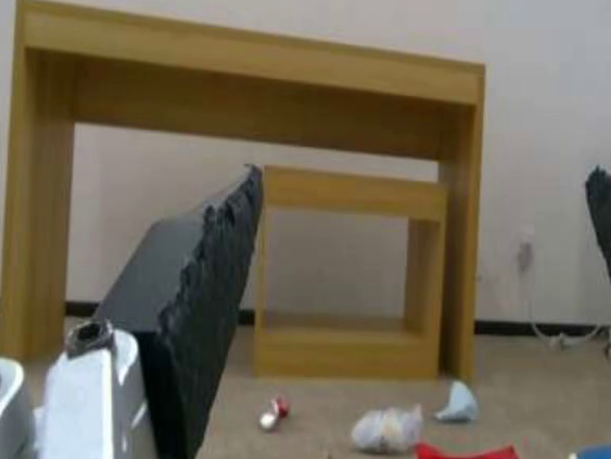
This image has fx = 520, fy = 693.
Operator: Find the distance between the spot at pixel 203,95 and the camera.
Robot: I'd estimate 1.832 m.
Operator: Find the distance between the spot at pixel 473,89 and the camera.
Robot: I'd estimate 1.556 m.
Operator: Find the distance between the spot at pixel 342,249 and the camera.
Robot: I'd estimate 2.174 m.
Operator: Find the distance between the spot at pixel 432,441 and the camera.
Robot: I'd estimate 1.187 m.
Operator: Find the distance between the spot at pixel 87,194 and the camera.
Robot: I'd estimate 2.125 m.
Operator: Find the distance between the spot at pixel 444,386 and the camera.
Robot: I'd estimate 1.528 m.
